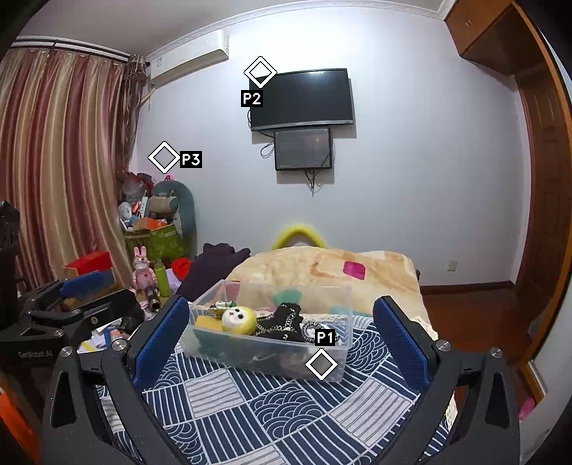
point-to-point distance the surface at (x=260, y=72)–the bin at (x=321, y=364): 1.86 m.
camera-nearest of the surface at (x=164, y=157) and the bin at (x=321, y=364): The bin at (x=321, y=364).
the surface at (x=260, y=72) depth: 1.38 m.
